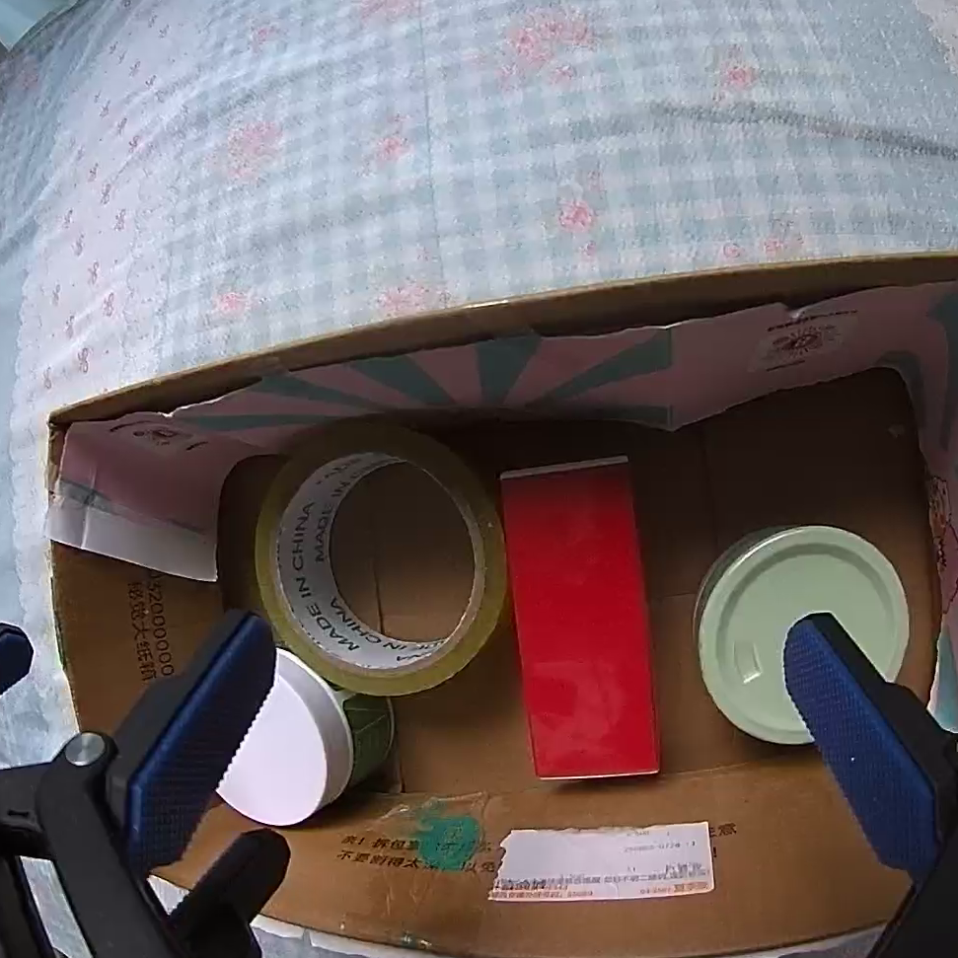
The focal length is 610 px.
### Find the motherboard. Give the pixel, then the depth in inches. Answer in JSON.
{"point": null, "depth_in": null}

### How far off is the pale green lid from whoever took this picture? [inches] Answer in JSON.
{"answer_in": 6.6}

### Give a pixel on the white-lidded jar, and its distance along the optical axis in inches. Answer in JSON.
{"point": [288, 736], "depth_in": 7.2}

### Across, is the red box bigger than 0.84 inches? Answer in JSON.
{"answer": true}

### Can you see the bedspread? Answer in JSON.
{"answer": true}

